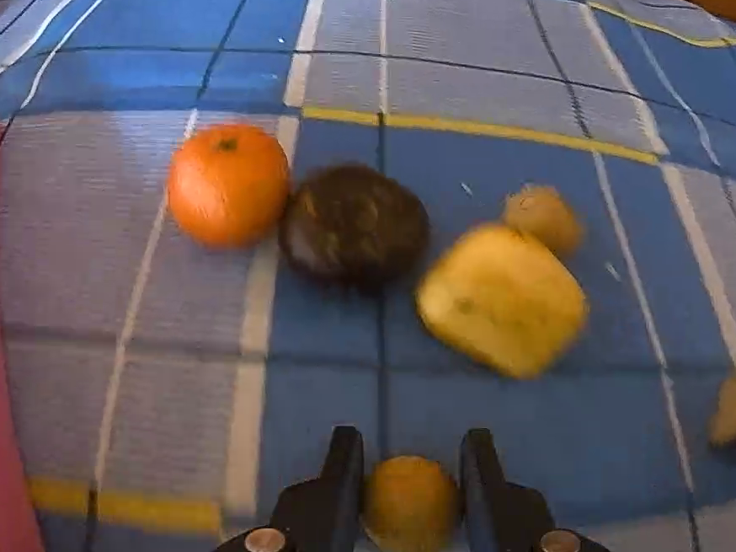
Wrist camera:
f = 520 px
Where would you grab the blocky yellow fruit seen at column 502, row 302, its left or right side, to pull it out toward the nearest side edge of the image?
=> right
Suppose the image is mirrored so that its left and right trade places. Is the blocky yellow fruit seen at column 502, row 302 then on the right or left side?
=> left
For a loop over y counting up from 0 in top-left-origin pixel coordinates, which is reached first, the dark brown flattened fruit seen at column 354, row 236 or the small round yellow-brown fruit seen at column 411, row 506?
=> the dark brown flattened fruit
